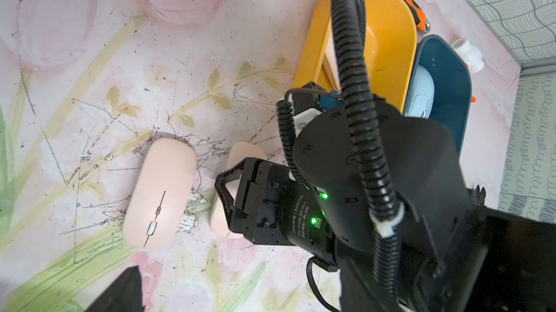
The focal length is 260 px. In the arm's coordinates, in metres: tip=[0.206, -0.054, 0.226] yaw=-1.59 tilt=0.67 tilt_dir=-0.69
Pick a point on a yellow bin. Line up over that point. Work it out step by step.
Yellow bin: at (390, 21)
Going straight down, the gripper lands at: (160, 195)
Offset right in the image ≈ 0.332 m
Offset up in the image ≈ 0.227 m
Image right, in the arm's axes = (cos(yaw), sin(yaw)) = (cos(-1.59), sin(-1.59)) = (-0.019, -1.000)
Image up, in the arm's axes = (-sin(yaw), cos(yaw)) = (1.000, -0.019)
Move = offset right × image right + offset up × image up = 0.332 × (-0.019, -1.000) + 0.227 × (1.000, -0.019) = (0.221, -0.336) m
Target = tip + move = (0.206, -0.054) + (0.221, -0.336) = (0.427, -0.390) m
Distance to move = √(0.221² + (-0.336)²) = 0.402 m
Lined up before the move (within 0.02 m)? 0.402 ≥ 0.02, so no
